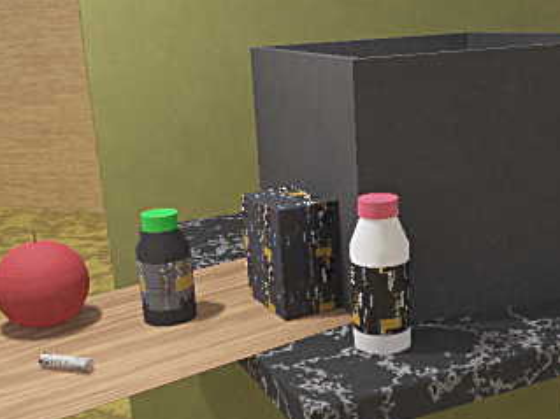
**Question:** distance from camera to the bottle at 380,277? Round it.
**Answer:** 57 cm

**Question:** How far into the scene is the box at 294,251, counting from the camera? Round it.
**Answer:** 65 cm

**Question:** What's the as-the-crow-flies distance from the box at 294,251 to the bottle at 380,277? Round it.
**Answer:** 10 cm

